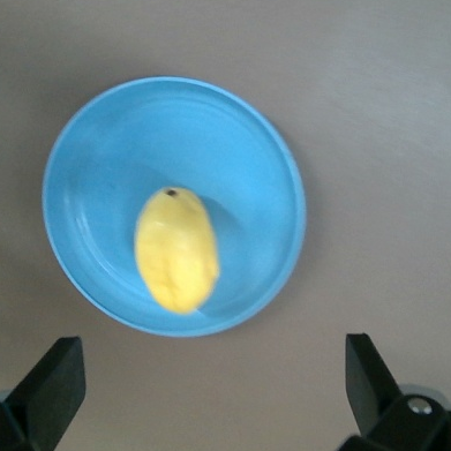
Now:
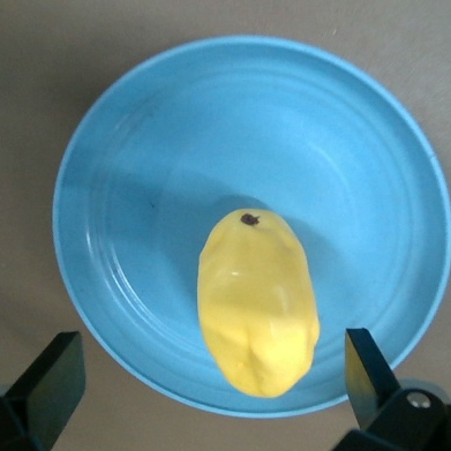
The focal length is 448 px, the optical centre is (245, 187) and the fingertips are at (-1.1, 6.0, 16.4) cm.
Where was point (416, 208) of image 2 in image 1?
[283, 190]
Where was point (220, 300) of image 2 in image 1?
[149, 241]
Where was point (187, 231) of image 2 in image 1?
[135, 205]
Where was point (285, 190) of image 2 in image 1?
[201, 178]
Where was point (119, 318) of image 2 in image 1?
[85, 266]
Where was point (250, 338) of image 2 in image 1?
[167, 266]
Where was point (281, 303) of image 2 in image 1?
[186, 243]
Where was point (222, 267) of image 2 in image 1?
[151, 221]
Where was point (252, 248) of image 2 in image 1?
[171, 210]
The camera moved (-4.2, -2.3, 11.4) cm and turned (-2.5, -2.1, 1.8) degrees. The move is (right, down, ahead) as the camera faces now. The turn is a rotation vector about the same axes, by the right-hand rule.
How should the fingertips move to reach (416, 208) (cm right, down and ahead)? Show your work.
In image 1: (283, 190)
Lens distortion: small
With the camera's turn undone = (283, 190) rotated by (2.5, 2.1, -1.8) degrees = (299, 169)
Parallax in x = 299 - 416 = -117 px
Pixels from centre = 299 - 245 = 54 px
Depth = (focal length · move right - pixels from centre · move ahead) / parallax = (448 · (-4.2) - 54 · 11.4) / (-117) = (-1881.6 - 615.6) / (-117) = -2497.2 / (-117) = 21.3 cm
Right of the camera = (x - centre x) · depth / focal length = (416 - 245) · 21.3 / 448 = 8.1 cm
Down from the camera = (y - centre y) · depth / focal length = (208 - 187) · 21.3 / 448 = 1.0 cm
Offset = (right, down, depth) - fingertips = (8.1, 1.0, 21.3) - (-1.1, 6.0, 16.4) = (9.2, -5.0, 4.9) cm
If I closed now, would that point be between the fingertips? no
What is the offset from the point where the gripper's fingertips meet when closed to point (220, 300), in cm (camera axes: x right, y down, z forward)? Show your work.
In image 1: (149, 241)
Lens distortion: small
With the camera's turn undone = (149, 241) rotated by (2.5, 2.1, -1.8) degrees = (168, 224)
Parallax in y = 224 - 300 = -76 px
Pixels from centre = 224 - 187 = 37 px
Depth = (focal length · move down - pixels from centre · move ahead) / parallax = (448 · (-2.3) - 37 · 11.4) / (-76) = (-1030.4 - 421.8) / (-76) = -1452.2 / (-76) = 19.1 cm
Right of the camera = (x - centre x) · depth / focal length = (220 - 245) · 19.1 / 448 = -1.1 cm
Down from the camera = (y - centre y) · depth / focal length = (300 - 187) · 19.1 / 448 = 4.8 cm
Offset = (right, down, depth) - fingertips = (-1.1, 4.8, 19.1) - (-1.1, 6.0, 16.4) = (0.0, -1.2, 2.7) cm
If I closed now, would that point be between the fingertips? no
